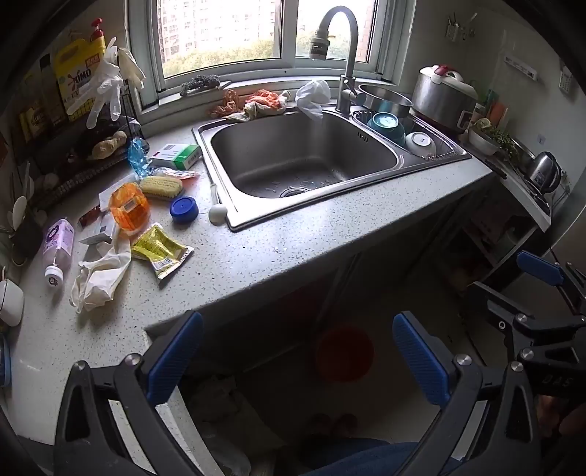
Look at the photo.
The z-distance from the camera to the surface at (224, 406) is 55.5 cm.
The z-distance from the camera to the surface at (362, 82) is 67.8 cm.
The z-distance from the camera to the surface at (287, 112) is 56.5 cm.
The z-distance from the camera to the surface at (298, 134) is 62.7 cm.
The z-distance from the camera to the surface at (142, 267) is 24.5 cm.
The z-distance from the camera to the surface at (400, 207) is 33.5 cm.
